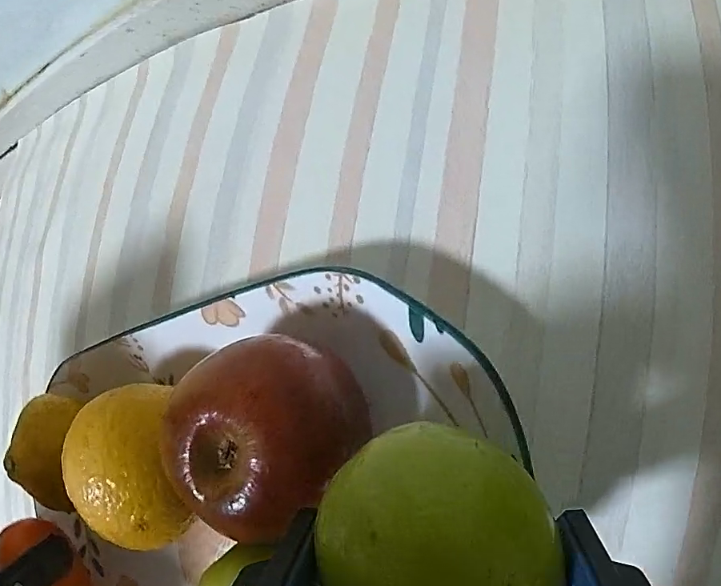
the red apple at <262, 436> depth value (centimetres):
12
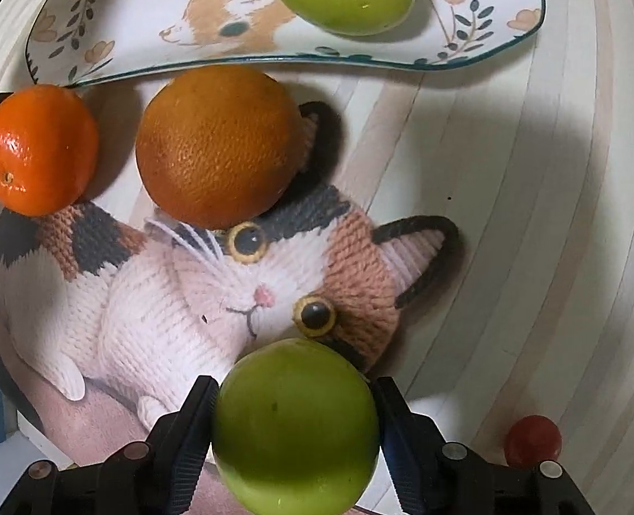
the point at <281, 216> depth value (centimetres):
13
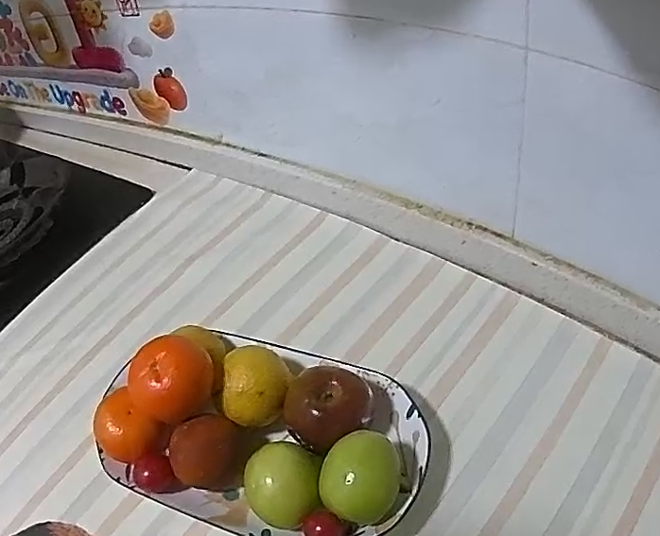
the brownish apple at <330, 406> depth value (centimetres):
39
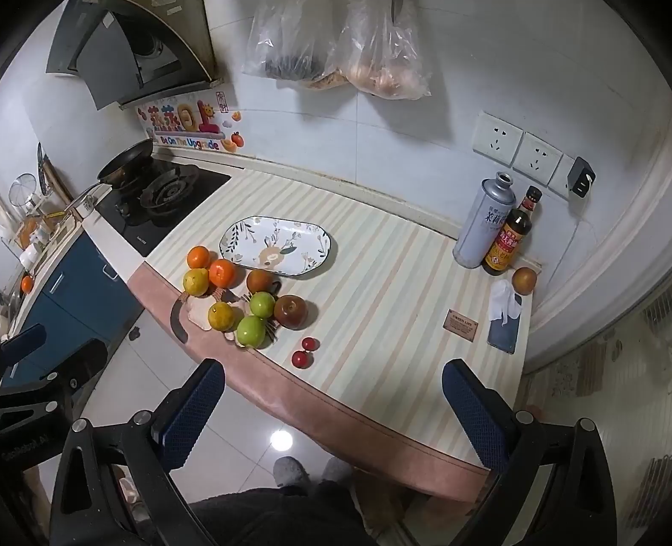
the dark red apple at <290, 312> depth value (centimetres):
48
